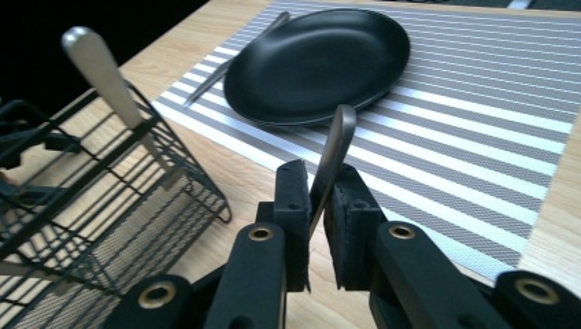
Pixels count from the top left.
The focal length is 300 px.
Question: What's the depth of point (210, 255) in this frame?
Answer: 9.8in

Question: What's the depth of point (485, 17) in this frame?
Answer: 13.4in

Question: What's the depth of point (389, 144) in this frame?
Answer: 10.6in

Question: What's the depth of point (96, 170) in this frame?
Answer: 6.0in

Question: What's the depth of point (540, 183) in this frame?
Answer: 8.4in

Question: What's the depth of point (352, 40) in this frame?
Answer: 14.4in

